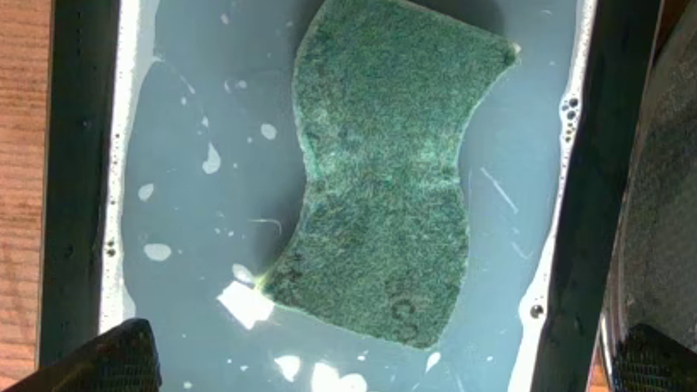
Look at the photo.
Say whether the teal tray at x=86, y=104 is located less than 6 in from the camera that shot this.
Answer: no
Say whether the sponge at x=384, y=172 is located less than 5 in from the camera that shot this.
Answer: no
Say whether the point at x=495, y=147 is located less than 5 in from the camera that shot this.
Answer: no
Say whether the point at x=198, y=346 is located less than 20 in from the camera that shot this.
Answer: yes
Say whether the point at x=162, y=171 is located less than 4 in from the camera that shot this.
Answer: no
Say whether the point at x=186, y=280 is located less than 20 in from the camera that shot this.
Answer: yes
